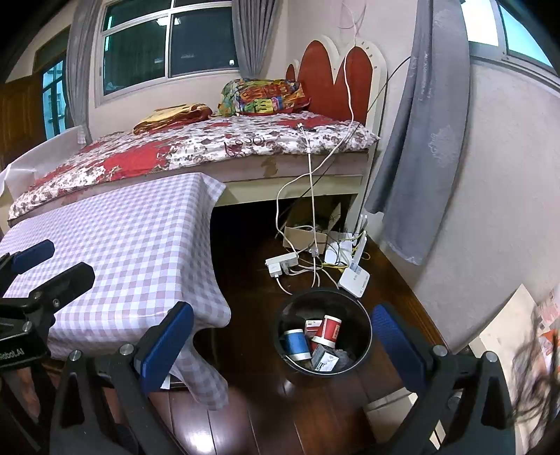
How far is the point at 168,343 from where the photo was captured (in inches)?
3.01

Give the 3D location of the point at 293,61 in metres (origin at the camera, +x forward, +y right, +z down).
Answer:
(1.391, 0.094, -1.568)

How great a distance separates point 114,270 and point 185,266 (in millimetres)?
148

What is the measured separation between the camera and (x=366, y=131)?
75.1 cm

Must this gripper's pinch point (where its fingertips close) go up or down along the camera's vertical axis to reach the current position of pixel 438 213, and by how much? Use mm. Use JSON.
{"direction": "up", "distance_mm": 107}

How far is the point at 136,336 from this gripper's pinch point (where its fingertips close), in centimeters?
26.2

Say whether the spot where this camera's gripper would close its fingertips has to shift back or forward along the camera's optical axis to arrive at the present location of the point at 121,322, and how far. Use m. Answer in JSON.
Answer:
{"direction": "forward", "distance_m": 0.100}

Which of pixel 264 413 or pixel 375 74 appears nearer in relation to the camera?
pixel 264 413

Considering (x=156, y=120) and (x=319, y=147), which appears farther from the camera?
(x=156, y=120)

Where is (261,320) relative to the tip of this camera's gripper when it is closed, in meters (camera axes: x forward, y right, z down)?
(0.586, -0.074, 0.241)

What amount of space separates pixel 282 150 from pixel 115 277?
0.632 m

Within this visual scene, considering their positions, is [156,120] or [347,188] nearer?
[347,188]

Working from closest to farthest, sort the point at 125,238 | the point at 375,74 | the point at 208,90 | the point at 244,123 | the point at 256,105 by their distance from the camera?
1. the point at 125,238
2. the point at 375,74
3. the point at 244,123
4. the point at 256,105
5. the point at 208,90

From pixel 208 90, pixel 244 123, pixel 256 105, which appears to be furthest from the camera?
pixel 208 90

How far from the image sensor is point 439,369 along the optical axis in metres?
0.050

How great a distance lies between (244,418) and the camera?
1.478 feet

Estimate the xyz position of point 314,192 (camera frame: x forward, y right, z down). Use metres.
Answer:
(0.879, 0.135, -0.204)

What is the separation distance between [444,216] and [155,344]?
0.758m

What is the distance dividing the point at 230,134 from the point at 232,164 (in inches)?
5.35

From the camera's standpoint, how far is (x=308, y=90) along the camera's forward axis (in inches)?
47.19

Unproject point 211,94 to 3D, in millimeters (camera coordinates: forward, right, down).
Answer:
(1729, -725, -1497)

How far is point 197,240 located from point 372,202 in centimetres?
55.3

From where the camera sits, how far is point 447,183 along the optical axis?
1.290ft

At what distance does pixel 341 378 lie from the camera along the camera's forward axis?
1.826 feet

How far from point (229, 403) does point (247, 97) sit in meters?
1.636

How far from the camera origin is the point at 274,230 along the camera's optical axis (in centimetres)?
110.8

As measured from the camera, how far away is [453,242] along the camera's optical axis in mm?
524
